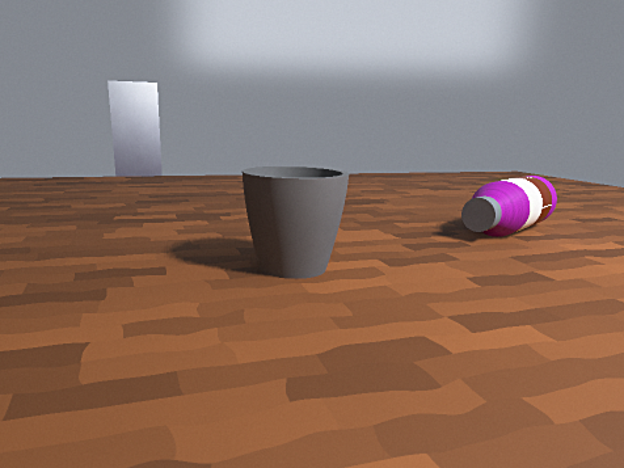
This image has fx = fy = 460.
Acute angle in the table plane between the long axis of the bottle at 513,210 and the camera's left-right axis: 48°
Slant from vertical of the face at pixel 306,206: 7°
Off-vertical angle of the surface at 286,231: 11°
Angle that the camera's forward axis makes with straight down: 76°
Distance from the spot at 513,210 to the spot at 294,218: 23.0 centimetres
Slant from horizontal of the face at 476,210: 90°
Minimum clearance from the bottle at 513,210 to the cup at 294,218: 14.6 centimetres
